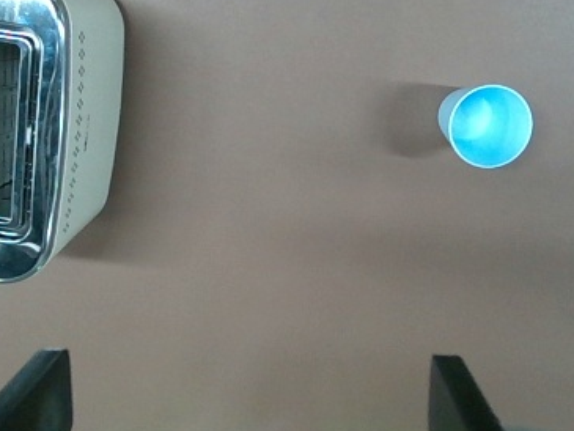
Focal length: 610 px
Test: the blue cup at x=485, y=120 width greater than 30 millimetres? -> yes
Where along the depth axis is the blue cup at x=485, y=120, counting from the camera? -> 615 millimetres
